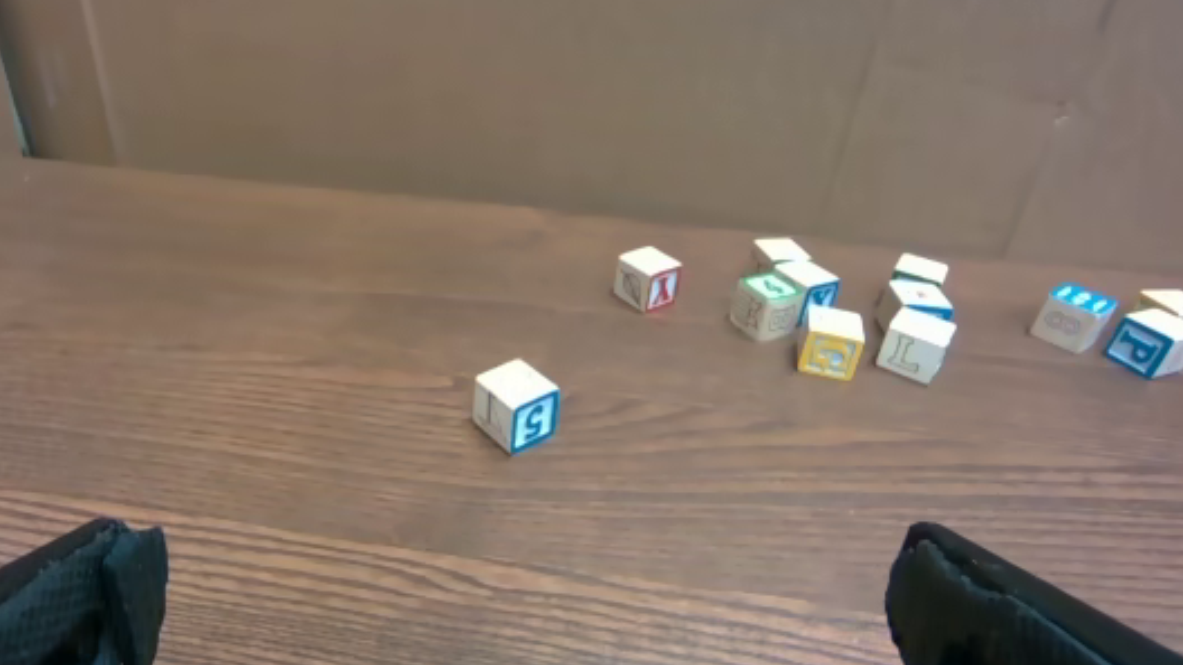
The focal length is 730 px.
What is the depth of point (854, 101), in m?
0.544
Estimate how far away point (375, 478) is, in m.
0.338
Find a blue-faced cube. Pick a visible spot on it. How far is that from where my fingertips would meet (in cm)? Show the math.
Where the fingertips would meet: pixel (492, 563), depth ~ 9.5 cm
Blue-faced cube: pixel (518, 404), depth ~ 34.3 cm
Forward = object depth - fingertip depth = 34.3 - 9.5 = 24.8 cm
Right of the fingertips ~ 1.0 cm
Down from the fingertips ~ 1.2 cm
Total distance = sqrt(forward**2 + right**2 + down**2) = sqrt(24.8**2 + 1.0**2 + 1.2**2) = 24.8 cm
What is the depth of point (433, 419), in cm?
37.7
